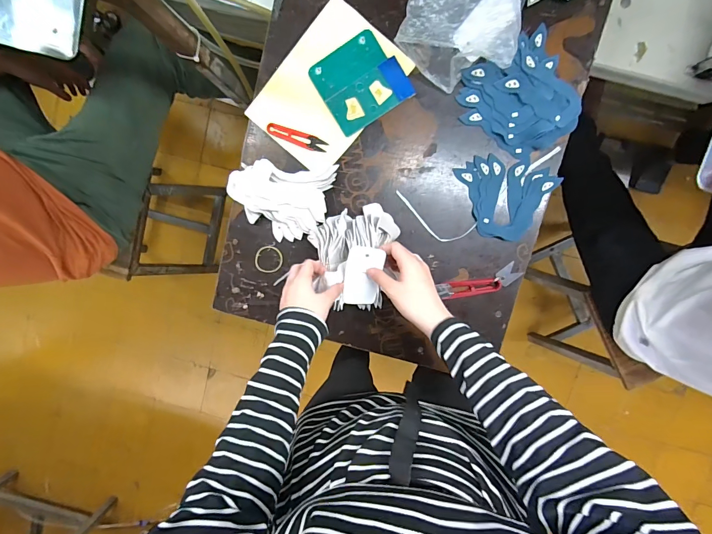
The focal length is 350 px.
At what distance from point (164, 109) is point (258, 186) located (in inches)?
15.49

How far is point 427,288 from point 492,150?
264 millimetres

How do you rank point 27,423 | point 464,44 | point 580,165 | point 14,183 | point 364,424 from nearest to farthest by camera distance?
1. point 364,424
2. point 464,44
3. point 14,183
4. point 580,165
5. point 27,423

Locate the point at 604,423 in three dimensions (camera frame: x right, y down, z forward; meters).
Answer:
(0.963, 0.609, 1.374)

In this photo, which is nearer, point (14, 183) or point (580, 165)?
point (14, 183)

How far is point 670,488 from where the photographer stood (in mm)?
1329

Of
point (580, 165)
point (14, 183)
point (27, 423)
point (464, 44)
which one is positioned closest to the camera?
point (464, 44)

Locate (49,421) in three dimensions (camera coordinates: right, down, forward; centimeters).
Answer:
(-124.6, 62.7, 143.9)

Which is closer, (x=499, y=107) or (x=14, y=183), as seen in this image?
(x=499, y=107)

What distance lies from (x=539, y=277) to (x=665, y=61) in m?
0.57

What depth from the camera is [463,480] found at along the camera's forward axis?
1.192ft

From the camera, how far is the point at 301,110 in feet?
1.85

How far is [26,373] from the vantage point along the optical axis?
1.42 metres

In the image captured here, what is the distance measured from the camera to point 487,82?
0.53 m

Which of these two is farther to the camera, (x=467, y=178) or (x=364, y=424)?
(x=467, y=178)

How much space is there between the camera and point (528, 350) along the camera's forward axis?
1.32 metres

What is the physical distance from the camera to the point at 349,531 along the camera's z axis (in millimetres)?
258

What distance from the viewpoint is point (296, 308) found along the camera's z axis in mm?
455

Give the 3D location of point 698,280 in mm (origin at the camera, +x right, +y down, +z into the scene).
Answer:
(606, 24, 627)

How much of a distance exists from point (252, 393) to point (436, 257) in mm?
349

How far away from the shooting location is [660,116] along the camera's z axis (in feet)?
3.56

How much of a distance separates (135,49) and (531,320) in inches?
54.82

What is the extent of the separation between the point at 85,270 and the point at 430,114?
74.8 cm
